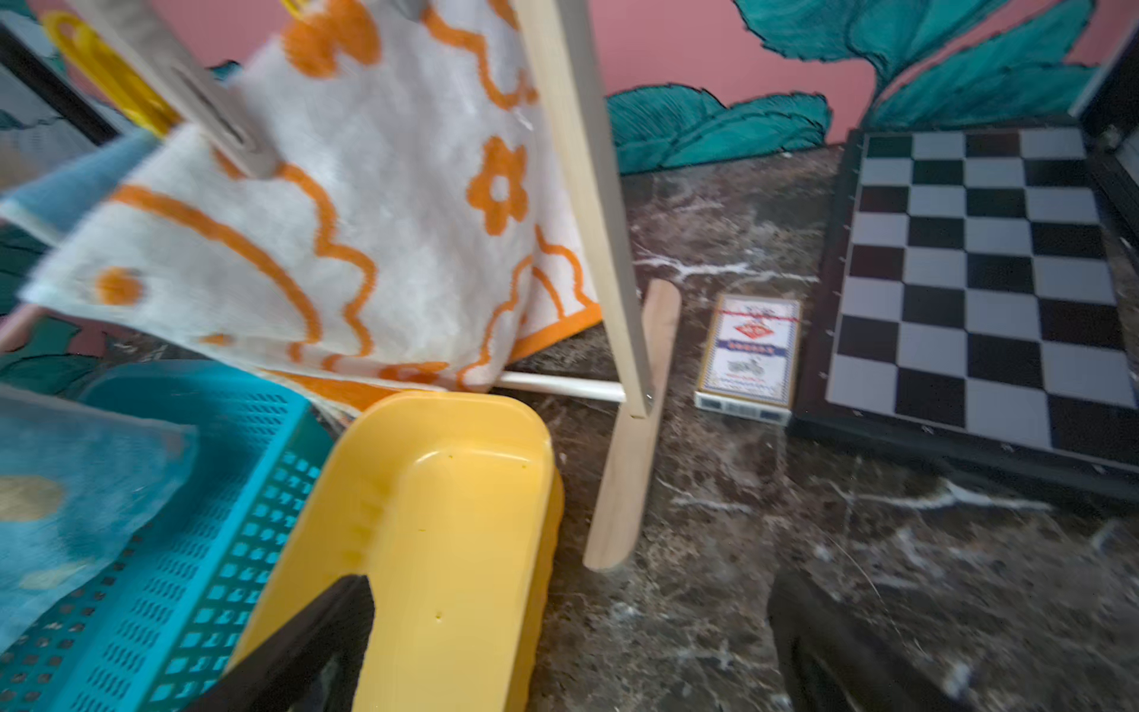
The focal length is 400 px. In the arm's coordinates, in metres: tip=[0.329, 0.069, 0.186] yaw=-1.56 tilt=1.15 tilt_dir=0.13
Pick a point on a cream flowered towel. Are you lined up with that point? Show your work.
Cream flowered towel: pixel (370, 215)
Where the gripper would land if lowered straight down: (643, 658)
Error right in the picture ~ -0.084 m
Error up in the picture ~ 0.141 m
Picture right, in the arm's axes = (cos(yaw), sin(yaw)) = (cos(-1.56), sin(-1.56)) = (0.011, -1.000)
Picture up, in the arm's axes = (-sin(yaw), cos(yaw)) = (1.000, 0.011)
Move = error right * picture right + error up * picture up = -0.084 * (0.011, -1.000) + 0.141 * (1.000, 0.011) = (0.140, 0.086) m
Target = tip + move = (0.329, 0.069) + (0.140, 0.086) = (0.469, 0.155) m
Length of the move = sqrt(0.140**2 + 0.086**2) = 0.164 m
Lined up (within 0.02 m)? 0.164 >= 0.02, so no
